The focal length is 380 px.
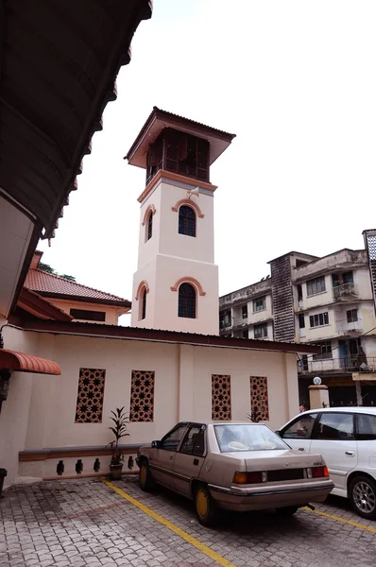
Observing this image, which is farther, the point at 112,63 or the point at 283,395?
the point at 283,395

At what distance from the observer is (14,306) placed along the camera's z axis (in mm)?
7418

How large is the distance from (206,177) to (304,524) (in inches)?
621

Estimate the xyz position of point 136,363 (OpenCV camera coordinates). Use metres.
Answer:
(-1.38, 2.13, 10.08)

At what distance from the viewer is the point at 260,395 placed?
37.9 ft

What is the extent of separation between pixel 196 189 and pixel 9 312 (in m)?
11.9

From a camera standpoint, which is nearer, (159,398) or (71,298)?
(159,398)

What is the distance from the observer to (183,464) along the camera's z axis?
6.04 meters

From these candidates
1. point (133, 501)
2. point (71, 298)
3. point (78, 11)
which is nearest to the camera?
point (78, 11)

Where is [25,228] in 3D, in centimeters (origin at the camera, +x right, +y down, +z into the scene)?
(-188, -64, 437)

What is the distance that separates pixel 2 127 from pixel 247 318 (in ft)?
129

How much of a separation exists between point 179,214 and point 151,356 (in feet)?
29.2

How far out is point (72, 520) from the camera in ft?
18.8

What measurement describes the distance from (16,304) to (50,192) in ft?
15.8

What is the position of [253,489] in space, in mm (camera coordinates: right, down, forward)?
(830, 2610, 4766)

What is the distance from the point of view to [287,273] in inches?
1410

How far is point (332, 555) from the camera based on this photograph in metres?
4.54

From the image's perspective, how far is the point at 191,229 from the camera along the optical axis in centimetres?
1773

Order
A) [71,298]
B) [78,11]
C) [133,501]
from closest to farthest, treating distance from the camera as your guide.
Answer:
[78,11] → [133,501] → [71,298]

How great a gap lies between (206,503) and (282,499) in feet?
3.65

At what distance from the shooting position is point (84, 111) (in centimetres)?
231

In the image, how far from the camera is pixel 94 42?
6.23 feet

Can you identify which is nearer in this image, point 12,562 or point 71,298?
point 12,562
